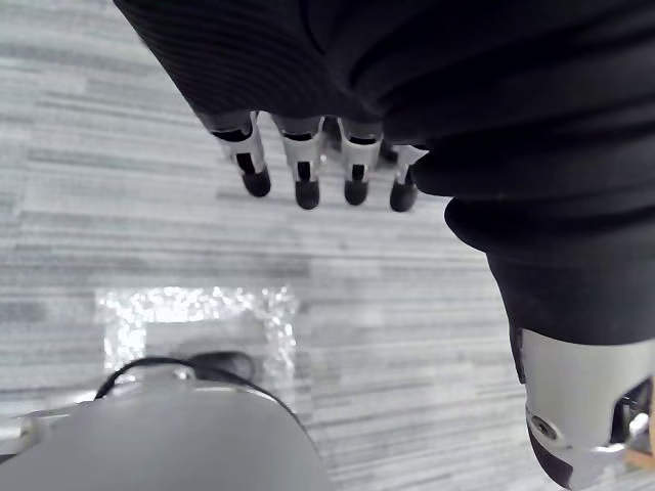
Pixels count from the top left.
**Question:** Where along the depth axis is the surface at (348, 230), counting from the camera? I need it in cm. Roughly is fine. Number only.
**Answer:** 66

**Question:** What depth does the camera see the surface at (33, 173) at? I need it in cm. Roughly is fine. Number only.
**Answer:** 53

**Question:** How far is the surface at (281, 85) from me, looking through this camera? I need it in cm. Roughly is fine. Number only.
**Answer:** 7

**Question:** Is the surface at (166, 237) farther from the camera than the surface at (566, 340), or is it the other way around?
**Answer:** surface at (166, 237)

**Question:** Please tell me the depth of the surface at (233, 197) as seen from the camera. I need it in cm. Roughly is fine. Number only.
**Answer:** 61

**Question:** What's the depth to the surface at (106, 339)? I need it in cm. Roughly is fine. Number only.
**Answer:** 52

